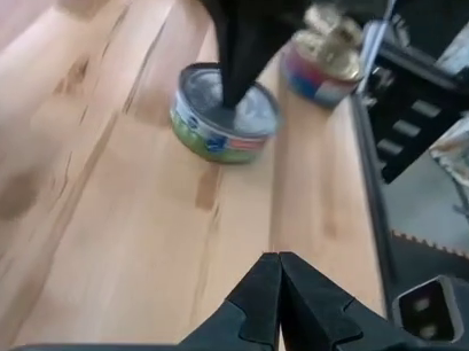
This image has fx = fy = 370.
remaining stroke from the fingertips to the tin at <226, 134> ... 6.7 in.
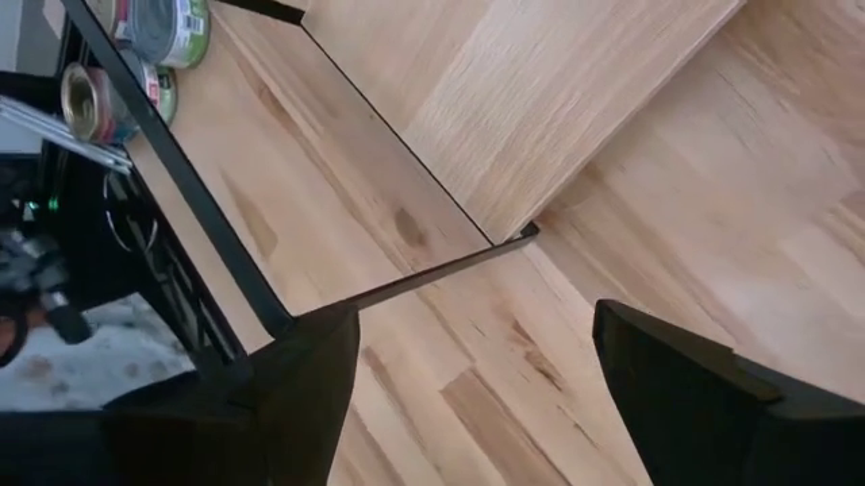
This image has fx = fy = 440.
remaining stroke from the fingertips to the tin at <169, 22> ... 13.3 in.
